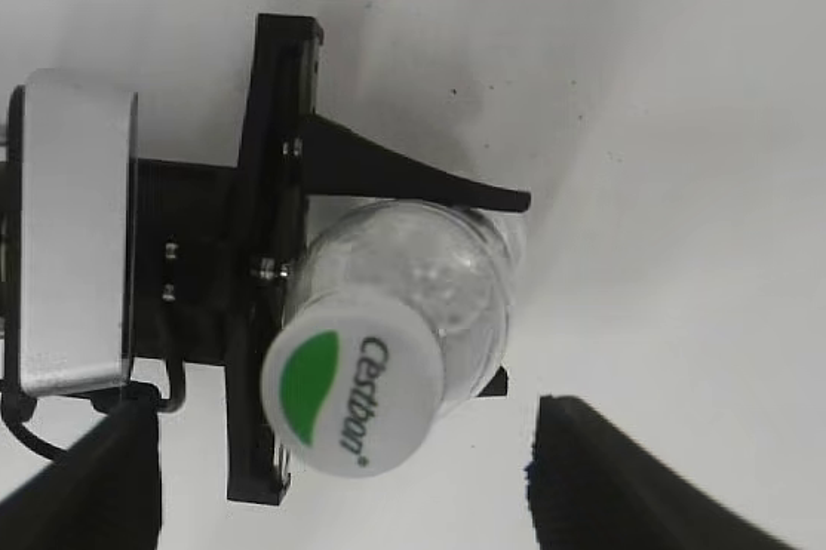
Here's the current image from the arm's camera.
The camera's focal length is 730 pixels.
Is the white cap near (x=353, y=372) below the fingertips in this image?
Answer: no
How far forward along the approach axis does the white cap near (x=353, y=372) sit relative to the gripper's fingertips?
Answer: 0.6 cm
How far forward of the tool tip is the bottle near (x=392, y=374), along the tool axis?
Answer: 0.6 cm
